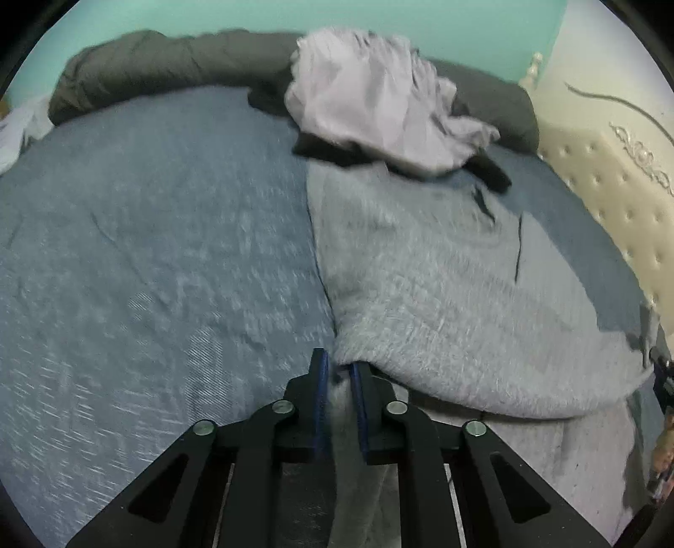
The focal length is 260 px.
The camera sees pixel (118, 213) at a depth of 18 cm.
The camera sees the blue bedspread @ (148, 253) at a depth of 17 cm.
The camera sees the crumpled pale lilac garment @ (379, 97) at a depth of 31 cm.
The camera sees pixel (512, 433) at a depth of 14 cm.
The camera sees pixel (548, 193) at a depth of 56 cm.
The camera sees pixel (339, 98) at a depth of 27 cm.
